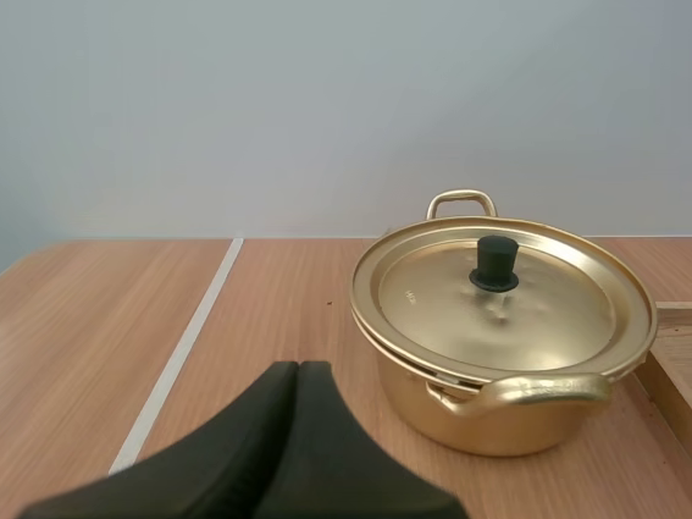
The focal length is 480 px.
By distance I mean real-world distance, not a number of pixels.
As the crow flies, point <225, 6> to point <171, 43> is 5.8 cm.
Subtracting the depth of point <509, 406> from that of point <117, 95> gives 22.8 cm.
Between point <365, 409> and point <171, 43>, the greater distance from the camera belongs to point <171, 43>.
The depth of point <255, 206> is 48.4 cm.
